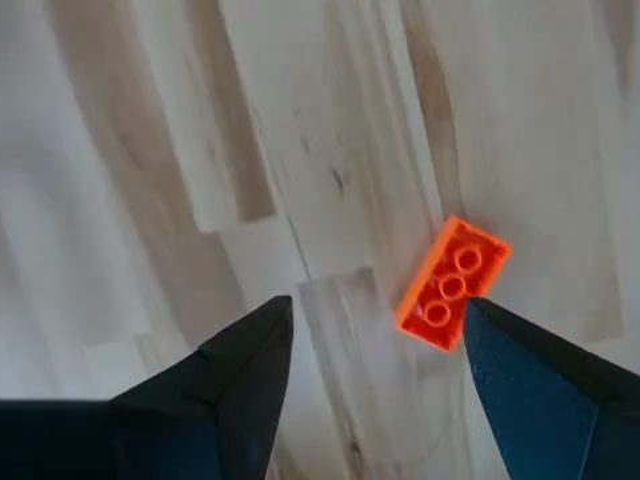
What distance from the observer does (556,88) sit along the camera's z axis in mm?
216

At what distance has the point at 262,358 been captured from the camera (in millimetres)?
76

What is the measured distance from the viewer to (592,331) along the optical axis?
23.5cm

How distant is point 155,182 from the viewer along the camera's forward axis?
0.778 feet

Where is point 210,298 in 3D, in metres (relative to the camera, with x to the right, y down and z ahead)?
(-0.061, 0.033, 0.246)

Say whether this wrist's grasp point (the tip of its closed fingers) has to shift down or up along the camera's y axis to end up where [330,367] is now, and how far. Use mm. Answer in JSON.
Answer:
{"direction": "down", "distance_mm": 53}

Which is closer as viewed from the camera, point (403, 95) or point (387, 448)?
point (403, 95)

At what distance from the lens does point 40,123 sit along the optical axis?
0.236m

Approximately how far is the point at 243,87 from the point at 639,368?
0.894ft

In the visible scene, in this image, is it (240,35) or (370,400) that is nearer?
(240,35)

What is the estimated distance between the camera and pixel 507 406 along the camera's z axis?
3.28 inches

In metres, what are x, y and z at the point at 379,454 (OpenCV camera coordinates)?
(0.036, 0.128, 0.255)

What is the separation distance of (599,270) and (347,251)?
5.53 inches

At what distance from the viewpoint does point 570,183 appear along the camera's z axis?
223 millimetres

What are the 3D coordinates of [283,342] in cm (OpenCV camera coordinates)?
(-0.8, 2.2, 9.4)

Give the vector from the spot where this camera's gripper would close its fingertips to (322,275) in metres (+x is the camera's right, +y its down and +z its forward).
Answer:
(-0.015, -0.001, 0.131)

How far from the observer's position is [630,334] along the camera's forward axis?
0.234 meters

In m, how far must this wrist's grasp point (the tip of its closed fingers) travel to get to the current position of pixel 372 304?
0.133

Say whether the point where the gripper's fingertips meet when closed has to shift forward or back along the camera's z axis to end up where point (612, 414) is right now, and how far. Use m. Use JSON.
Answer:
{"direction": "back", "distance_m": 0.053}

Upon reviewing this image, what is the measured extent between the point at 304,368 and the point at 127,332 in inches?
4.07

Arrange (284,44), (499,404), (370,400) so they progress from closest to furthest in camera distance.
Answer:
1. (499,404)
2. (284,44)
3. (370,400)

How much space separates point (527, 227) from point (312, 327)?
0.131 m

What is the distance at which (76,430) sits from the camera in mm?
36

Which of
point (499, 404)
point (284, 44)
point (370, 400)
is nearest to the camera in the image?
point (499, 404)

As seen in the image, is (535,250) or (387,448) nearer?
(535,250)

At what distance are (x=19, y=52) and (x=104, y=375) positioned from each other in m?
0.180

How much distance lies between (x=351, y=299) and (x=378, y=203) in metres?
0.055
